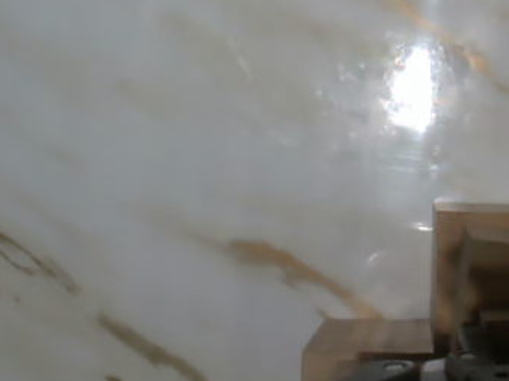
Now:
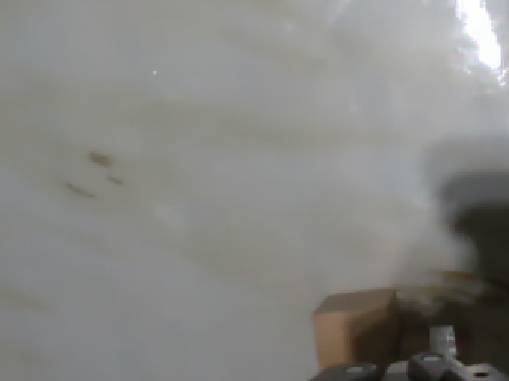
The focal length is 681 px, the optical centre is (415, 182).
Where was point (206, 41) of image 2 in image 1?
out of view
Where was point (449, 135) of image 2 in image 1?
[38, 122]
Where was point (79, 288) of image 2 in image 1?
out of view
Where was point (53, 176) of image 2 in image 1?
out of view
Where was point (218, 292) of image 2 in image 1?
out of view
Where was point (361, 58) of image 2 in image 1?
out of view
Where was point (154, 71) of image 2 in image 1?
out of view
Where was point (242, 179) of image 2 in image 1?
out of view
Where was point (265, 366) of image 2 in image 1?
out of view
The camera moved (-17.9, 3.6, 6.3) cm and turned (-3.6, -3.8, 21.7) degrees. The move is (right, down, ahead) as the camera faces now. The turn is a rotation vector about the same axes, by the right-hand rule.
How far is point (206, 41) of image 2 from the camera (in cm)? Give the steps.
Match in image 1: out of view, so can't triangulate
Depth ≈ 28.6 cm
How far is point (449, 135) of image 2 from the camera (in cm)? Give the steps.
Match in image 1: (38, 122)
Lens distortion: small
With the camera's turn undone = (38, 122) rotated by (3.6, 3.8, -21.7) degrees = (90, 214)
Disparity in x = 90 - 449 = -359 px
Pixels from centre = 90 - 415 = -325 px
Depth = (focal length * move right - pixels from centre * move ahead) / disparity = (681 * (-17.9) - (-325) * 6.3) / (-359) = (-12189.9 - (-2047.5)) / (-359) = -10142.4 / (-359) = 28.3 cm
